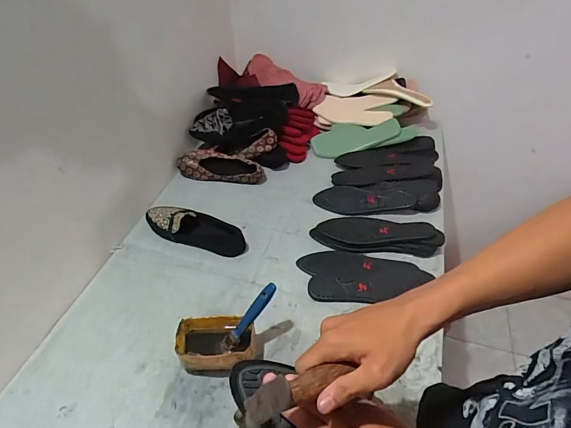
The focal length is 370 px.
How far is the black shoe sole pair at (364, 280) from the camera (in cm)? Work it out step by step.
Edges: (303, 271), (432, 274)
True span across the view: about 25.6 cm
Span in pixels = sqrt((432 - 303)^2 + (274 - 271)^2) = 129 px
Distance = focal length * true span / span in pixels = 370 * 25.6 / 129 = 73.4 cm
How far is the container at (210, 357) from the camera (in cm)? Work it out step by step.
Edges: (174, 346), (263, 346)
True span across the view: about 14.8 cm
Span in pixels = 263 - 174 = 89 px
Distance = focal length * true span / span in pixels = 370 * 14.8 / 89 = 61.5 cm
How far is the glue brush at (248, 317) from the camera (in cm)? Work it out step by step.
Edges: (275, 284), (221, 352)
True span across the view: about 14.2 cm
Span in pixels = sqrt((275 - 221)^2 + (352 - 284)^2) = 87 px
Distance = focal length * true span / span in pixels = 370 * 14.2 / 87 = 60.4 cm
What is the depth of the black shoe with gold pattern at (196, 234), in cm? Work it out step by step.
Edges: (145, 215), (246, 244)
True span across the view: about 23.4 cm
Span in pixels = sqrt((246 - 145)^2 + (244 - 215)^2) = 105 px
Distance = focal length * true span / span in pixels = 370 * 23.4 / 105 = 82.5 cm
